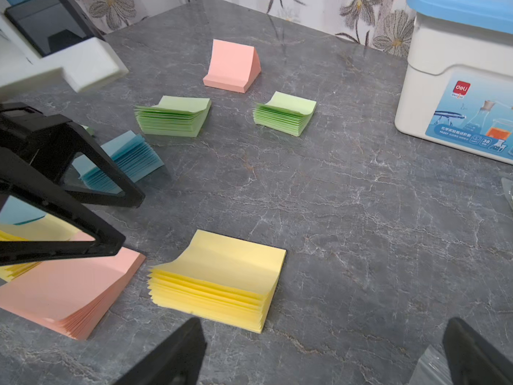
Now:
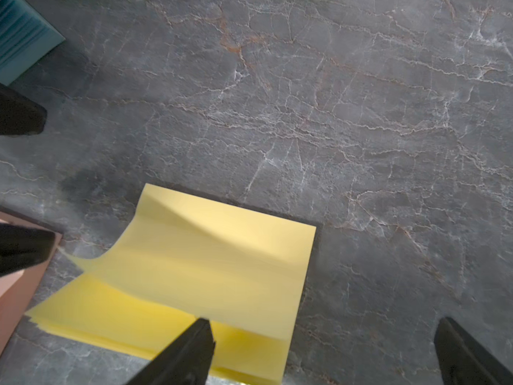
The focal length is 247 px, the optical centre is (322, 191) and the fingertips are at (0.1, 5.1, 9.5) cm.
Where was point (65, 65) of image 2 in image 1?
[162, 175]
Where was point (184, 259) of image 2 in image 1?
[213, 266]
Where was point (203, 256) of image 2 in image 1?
[223, 265]
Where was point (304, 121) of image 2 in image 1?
[283, 201]
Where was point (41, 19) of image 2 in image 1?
[156, 155]
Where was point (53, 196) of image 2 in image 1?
[144, 238]
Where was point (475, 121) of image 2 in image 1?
[373, 200]
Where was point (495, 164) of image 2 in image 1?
[384, 220]
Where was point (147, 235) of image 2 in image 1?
[195, 254]
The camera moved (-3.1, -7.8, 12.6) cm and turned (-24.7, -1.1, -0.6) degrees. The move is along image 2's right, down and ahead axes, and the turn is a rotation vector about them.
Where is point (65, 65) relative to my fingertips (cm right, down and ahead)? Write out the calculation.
Match in image 1: (162, 175)
Lens distortion: small
Corrected for the turn = (162, 175) rotated by (24.7, 1.1, 0.6) degrees = (149, 56)
Shift in x = 149 - 65 = 84 px
Pixels from centre = 149 - 322 = -173 px
Depth = (focal length * move right - pixels from centre * move ahead) / shift = (247 * (-3.1) - (-173) * 12.6) / 84 = (-765.7 - (-2179.8)) / 84 = 1414.1 / 84 = 16.8 cm
Right of the camera ~ -17.6 cm
Down from the camera ~ -8.0 cm
Offset = (right, down, depth) - fingertips = (-17.6, -8.0, 16.8) - (0.1, 5.1, 9.5) = (-17.7, -13.1, 7.3) cm
Is that point where the fingertips would close? no
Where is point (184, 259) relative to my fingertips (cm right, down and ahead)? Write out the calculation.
Match in image 1: (213, 266)
Lens distortion: small
Corrected for the turn = (213, 266) rotated by (24.7, 1.1, 0.6) degrees = (222, 156)
Shift in y = 156 - 259 = -103 px
Pixels from centre = 156 - 191 = -35 px
Depth = (focal length * move down - pixels from centre * move ahead) / shift = (247 * (-7.8) - (-35) * 12.6) / (-103) = (-1926.6 - (-441)) / (-103) = -1485.6 / (-103) = 14.4 cm
Right of the camera ~ -8.1 cm
Down from the camera ~ 3.7 cm
Offset = (right, down, depth) - fingertips = (-8.1, 3.7, 14.4) - (0.1, 5.1, 9.5) = (-8.2, -1.4, 4.9) cm
Is that point where the fingertips would close? no
